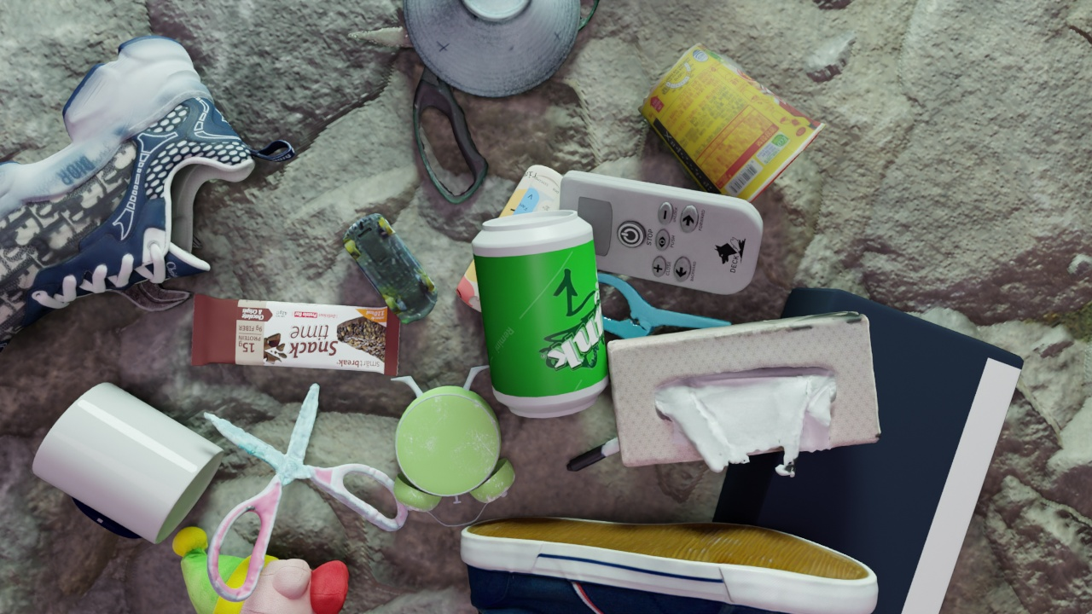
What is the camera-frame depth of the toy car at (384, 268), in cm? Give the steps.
Opposite edges: (356, 221), (426, 316)
Actual size parallel to the image plane ≈ 9.1 cm
Size in pixels = √((426 − 356)² + (316 − 221)²) = 118 px
Focal length ≈ 780 px
Distance from the camera = focal length × actual size / size in pixels = 780 × 9.1 / 118 = 60.2 cm
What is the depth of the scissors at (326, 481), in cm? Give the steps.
Opposite edges: (206, 568), (393, 481)
Actual size parallel to the image plane ≈ 15.1 cm
Size in pixels = √((393 − 206)² + (568 − 481)²) = 206 px
Distance from the camera = focal length × actual size / size in pixels = 780 × 15.1 / 206 = 57.2 cm
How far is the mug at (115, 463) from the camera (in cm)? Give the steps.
Opposite edges: (57, 420), (196, 502)
Actual size parallel to the image plane ≈ 11.9 cm
Size in pixels = √((196 − 57)² + (502 − 420)²) = 161 px
Distance from the camera = focal length × actual size / size in pixels = 780 × 11.9 / 161 = 57.7 cm
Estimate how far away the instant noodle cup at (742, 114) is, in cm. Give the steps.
Opposite edges: (655, 84), (783, 169)
Actual size parallel to the image plane ≈ 11.6 cm
Size in pixels = √((783 − 655)² + (169 − 84)²) = 154 px
Distance from the camera = focal length × actual size / size in pixels = 780 × 11.6 / 154 = 58.8 cm
